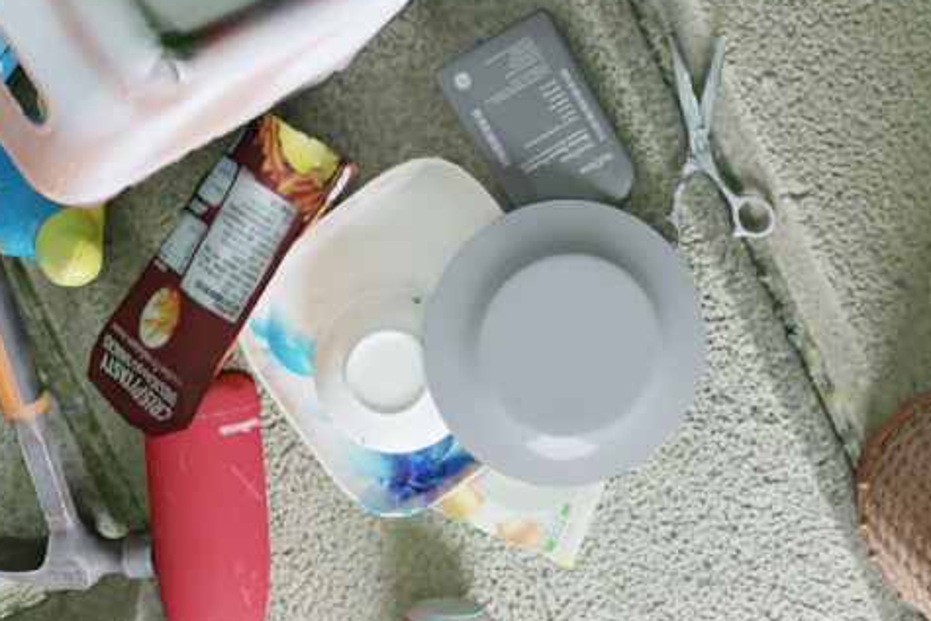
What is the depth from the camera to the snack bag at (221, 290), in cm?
111.2
